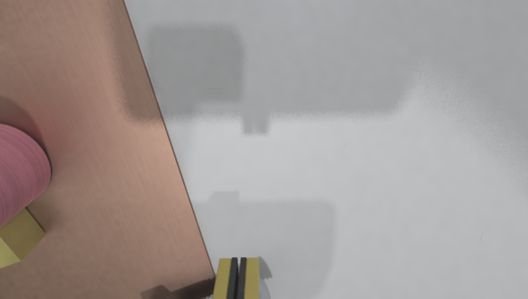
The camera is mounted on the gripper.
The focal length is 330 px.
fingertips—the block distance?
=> About 0.147 m
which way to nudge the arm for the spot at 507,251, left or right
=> Right
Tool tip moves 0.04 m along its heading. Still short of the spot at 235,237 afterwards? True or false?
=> True
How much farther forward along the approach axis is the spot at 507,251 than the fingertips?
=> About 0.080 m
